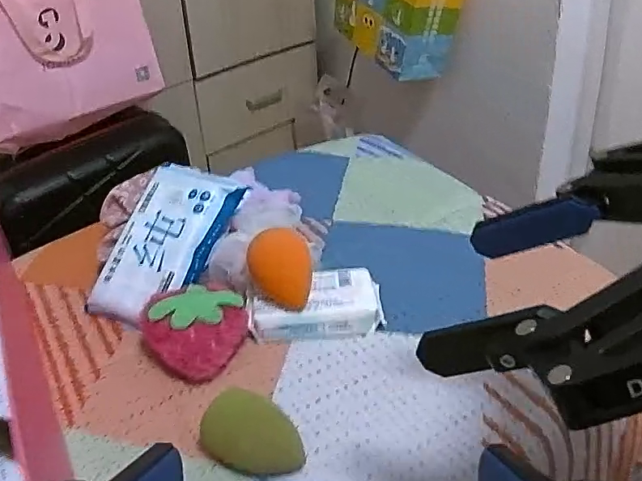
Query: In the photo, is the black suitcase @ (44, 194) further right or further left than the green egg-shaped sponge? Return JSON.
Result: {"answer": "left"}
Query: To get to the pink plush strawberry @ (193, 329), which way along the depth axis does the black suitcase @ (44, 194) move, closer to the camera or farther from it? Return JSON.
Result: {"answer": "closer"}
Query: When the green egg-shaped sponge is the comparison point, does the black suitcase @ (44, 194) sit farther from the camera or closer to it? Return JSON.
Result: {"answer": "farther"}
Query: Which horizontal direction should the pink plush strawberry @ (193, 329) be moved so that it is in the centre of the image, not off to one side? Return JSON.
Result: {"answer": "right"}
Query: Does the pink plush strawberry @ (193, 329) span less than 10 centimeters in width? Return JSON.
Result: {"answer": true}
